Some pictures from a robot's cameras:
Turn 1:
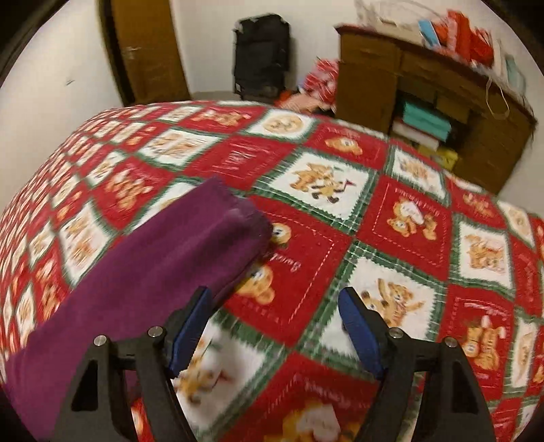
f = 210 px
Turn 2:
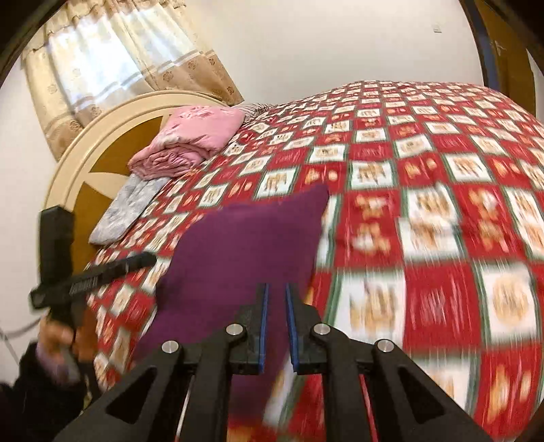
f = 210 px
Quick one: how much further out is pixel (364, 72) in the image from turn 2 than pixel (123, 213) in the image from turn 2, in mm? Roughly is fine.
roughly 577mm
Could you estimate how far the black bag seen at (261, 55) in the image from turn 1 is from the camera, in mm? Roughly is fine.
roughly 1188mm
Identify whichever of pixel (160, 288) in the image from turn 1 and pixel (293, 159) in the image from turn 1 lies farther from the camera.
pixel (293, 159) in the image from turn 1
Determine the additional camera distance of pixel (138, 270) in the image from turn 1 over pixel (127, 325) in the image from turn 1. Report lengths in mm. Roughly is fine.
roughly 22mm
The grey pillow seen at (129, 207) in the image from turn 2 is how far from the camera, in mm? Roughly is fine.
roughly 745mm
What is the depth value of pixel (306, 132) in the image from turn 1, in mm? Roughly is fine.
roughly 250mm
